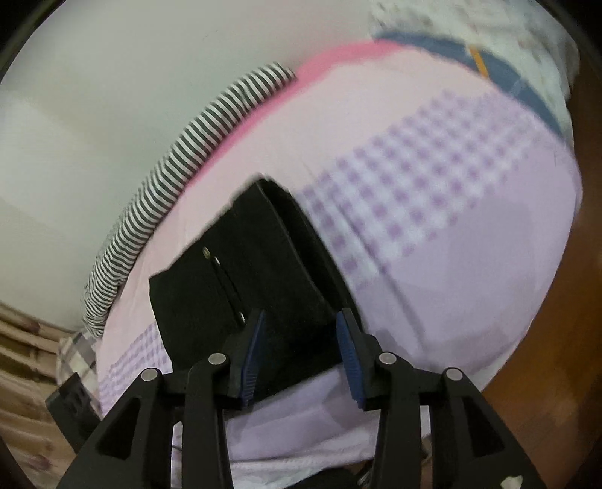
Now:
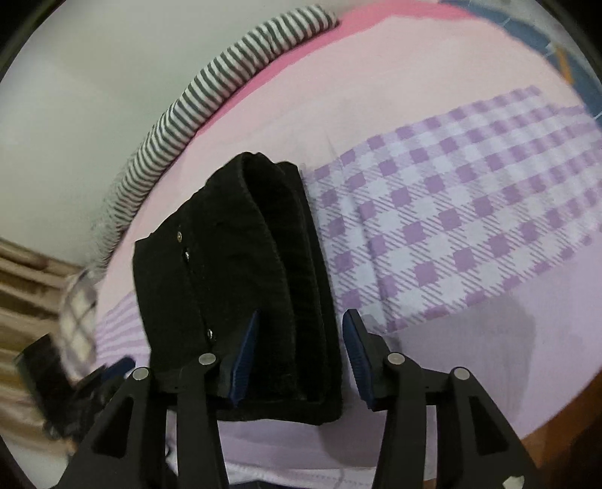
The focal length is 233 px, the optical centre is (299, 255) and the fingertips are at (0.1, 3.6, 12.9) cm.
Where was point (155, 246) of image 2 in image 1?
[179, 269]
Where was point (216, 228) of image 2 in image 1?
[244, 237]
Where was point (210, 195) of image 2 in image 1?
[237, 213]
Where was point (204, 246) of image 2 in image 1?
[235, 253]
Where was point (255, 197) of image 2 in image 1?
[275, 207]
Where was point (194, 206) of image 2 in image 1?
[221, 224]
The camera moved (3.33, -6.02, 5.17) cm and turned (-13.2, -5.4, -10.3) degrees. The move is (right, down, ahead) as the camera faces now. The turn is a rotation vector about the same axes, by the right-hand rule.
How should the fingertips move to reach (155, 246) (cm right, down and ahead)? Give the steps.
Same point in image 1: (179, 269)
Lens distortion: too large to triangulate
Estimated depth ≈ 21.6 cm
Right of the camera ≈ -15.5 cm
Down from the camera ≈ -0.9 cm
Offset = (right, down, depth) - fingertips = (-15.5, -0.9, 21.6) - (0.1, 3.6, 12.9) = (-15.6, -4.5, 8.7) cm
Would closing now pinch that exact spot? no
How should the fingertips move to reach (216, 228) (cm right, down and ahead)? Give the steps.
Same point in image 1: (244, 237)
Lens distortion: small
With the camera's turn undone = (244, 237) rotated by (13.2, 5.4, 10.3) degrees = (274, 174)
Shift in x = 274 - 216 = 58 px
Pixels from centre = 274 - 299 = -25 px
Depth = (focal length · move right - pixels from centre · move ahead) / shift = (233 · 3.33 - (-25) · 5.17) / 58 = (775.89 - (-129.25)) / 58 = 905.14 / 58 = 15.6 cm
Right of the camera ≈ -5.8 cm
Down from the camera ≈ -1.8 cm
Offset = (right, down, depth) - fingertips = (-5.8, -1.8, 15.6) - (0.1, 3.6, 12.9) = (-5.9, -5.4, 2.7) cm
Would closing now pinch that exact spot? no
